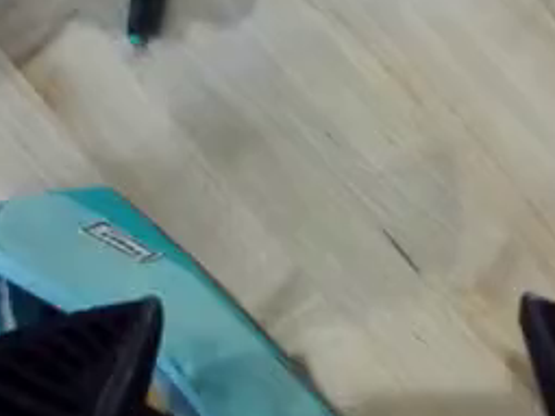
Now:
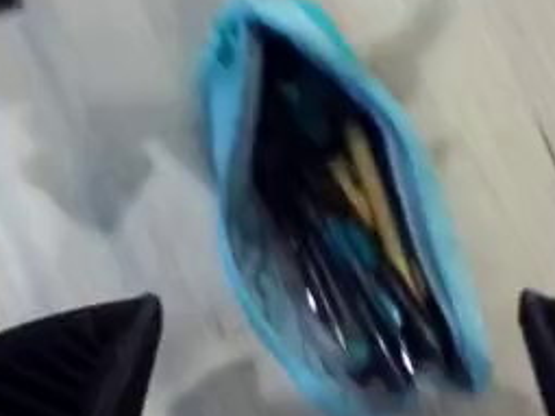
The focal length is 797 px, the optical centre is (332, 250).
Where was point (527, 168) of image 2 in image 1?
[386, 279]
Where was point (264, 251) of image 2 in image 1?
out of view
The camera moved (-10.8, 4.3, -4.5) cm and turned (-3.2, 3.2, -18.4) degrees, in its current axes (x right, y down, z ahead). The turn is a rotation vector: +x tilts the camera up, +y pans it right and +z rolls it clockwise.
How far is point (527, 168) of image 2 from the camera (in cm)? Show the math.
In image 1: (386, 279)
Lens distortion: small
Corrected for the turn = (386, 279) rotated by (3.2, -3.2, 18.4) degrees = (337, 244)
Disparity in x = 337 − 527 = -190 px
Pixels from centre = 337 − 332 = 5 px
Depth = (focal length × move right − pixels from centre × move ahead) / disparity = (797 × (-10.8) − 5 × (-4.5)) / (-190) = (-8607.6 − (-22.5)) / (-190) = -8585.1 / (-190) = 45.2 cm
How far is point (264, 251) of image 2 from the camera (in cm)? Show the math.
In image 1: out of view, so can't triangulate
Depth by eye ≈ 39.9 cm
